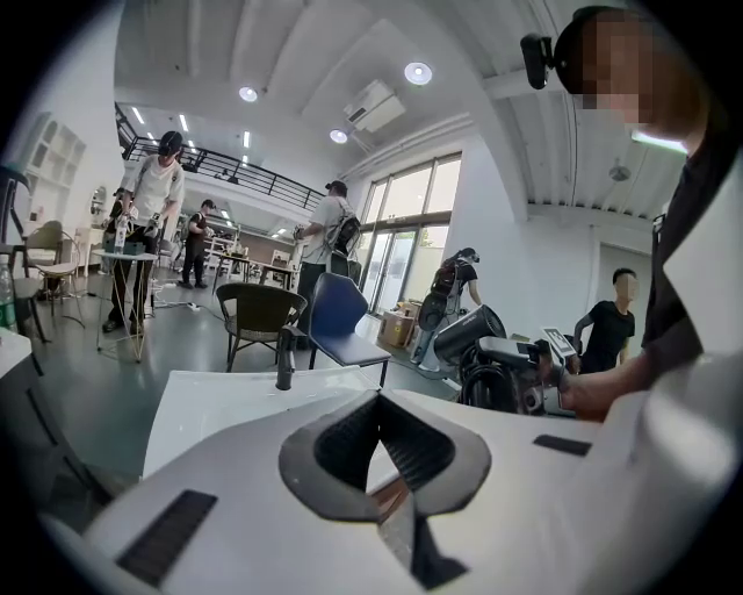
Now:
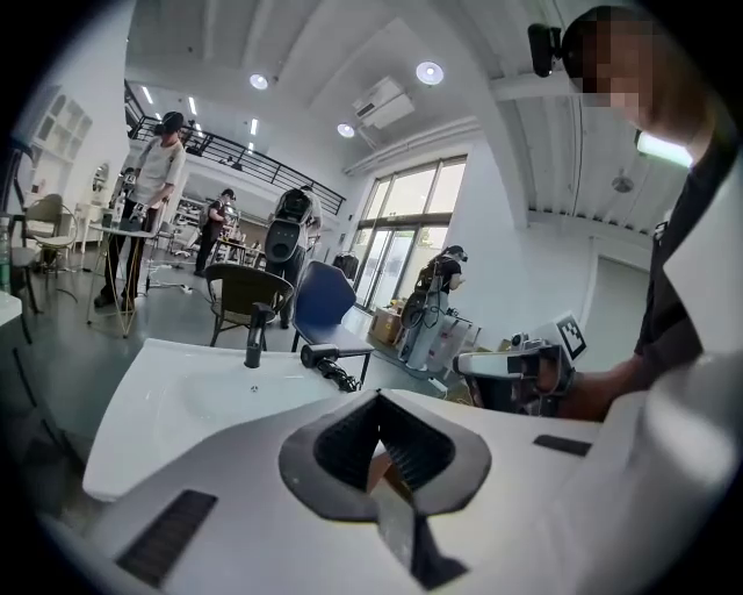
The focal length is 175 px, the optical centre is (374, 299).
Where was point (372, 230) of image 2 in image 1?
[372, 234]
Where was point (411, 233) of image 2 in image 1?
[412, 233]
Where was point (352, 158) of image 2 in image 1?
[347, 163]
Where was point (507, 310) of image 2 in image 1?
[515, 305]
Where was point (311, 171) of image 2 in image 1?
[307, 179]
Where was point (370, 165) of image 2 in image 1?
[366, 169]
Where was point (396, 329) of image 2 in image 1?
[406, 331]
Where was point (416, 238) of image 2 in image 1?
[417, 239]
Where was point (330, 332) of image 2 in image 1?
[346, 343]
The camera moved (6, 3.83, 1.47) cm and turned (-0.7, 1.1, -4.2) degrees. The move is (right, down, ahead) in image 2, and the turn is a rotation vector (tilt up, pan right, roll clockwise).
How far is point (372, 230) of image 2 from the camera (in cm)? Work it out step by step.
Same point in image 1: (372, 234)
Lens distortion: small
With the camera's turn undone = (372, 234) rotated by (0.7, -1.1, 4.2) degrees = (373, 231)
Shift in x = 373 - 372 = 1 px, too small to triangulate
Depth by eye ~ 492.8 cm
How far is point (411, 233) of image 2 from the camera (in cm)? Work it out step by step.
Same point in image 1: (412, 233)
Lens distortion: small
With the camera's turn undone = (412, 233) rotated by (0.7, -1.1, 4.2) degrees = (413, 234)
Shift in x = 413 - 411 = 2 px, too small to triangulate
Depth by eye ~ 395.4 cm
